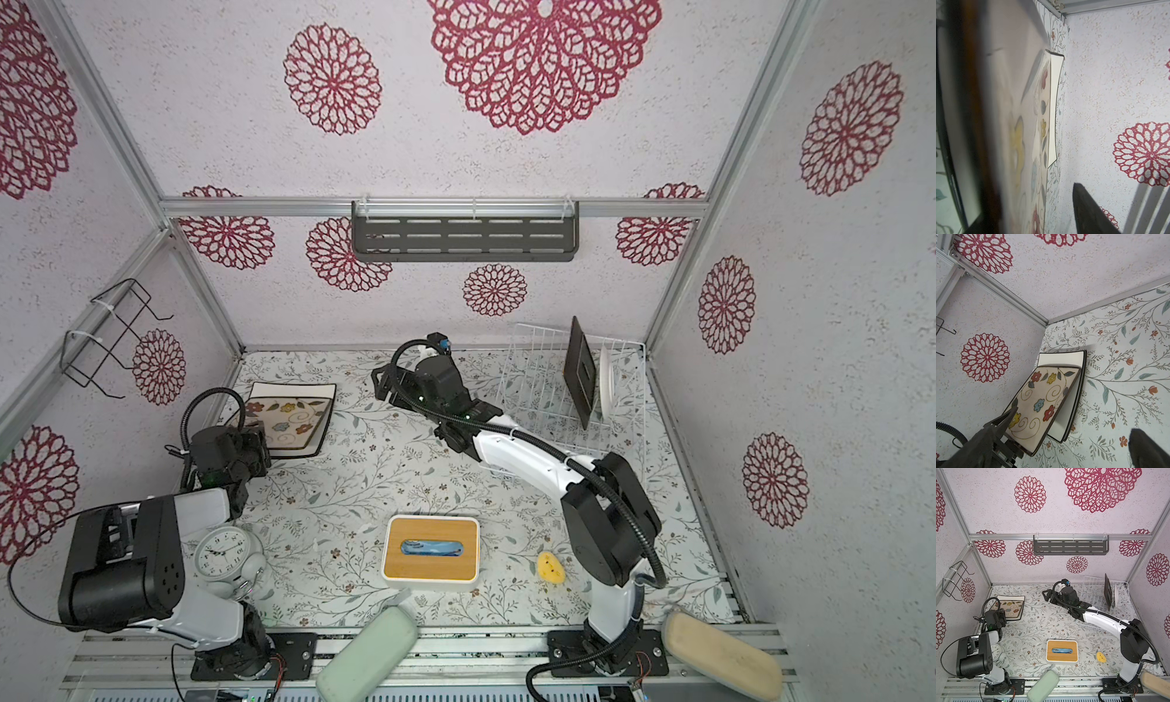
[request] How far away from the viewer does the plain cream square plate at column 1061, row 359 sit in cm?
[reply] 46.8
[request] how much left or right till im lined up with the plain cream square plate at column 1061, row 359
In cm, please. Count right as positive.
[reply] 0.3
